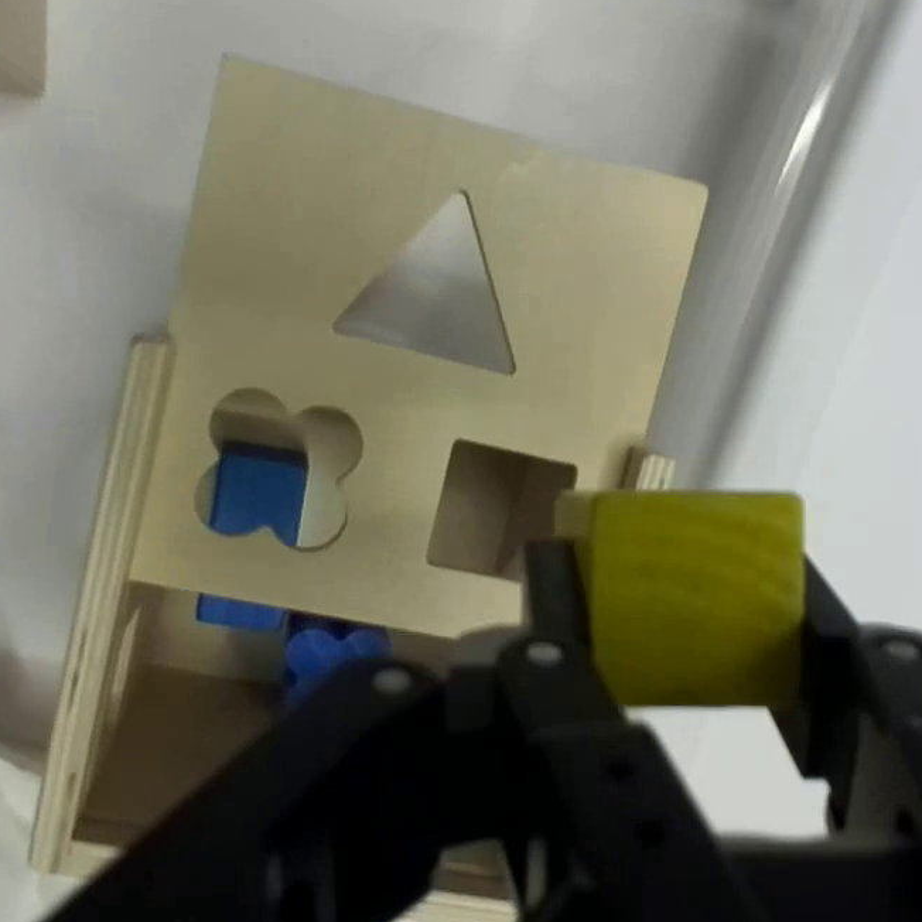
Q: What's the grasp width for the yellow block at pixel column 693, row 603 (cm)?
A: Approximately 3 centimeters.
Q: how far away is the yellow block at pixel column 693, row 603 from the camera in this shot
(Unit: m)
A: Depth: 0.15 meters.
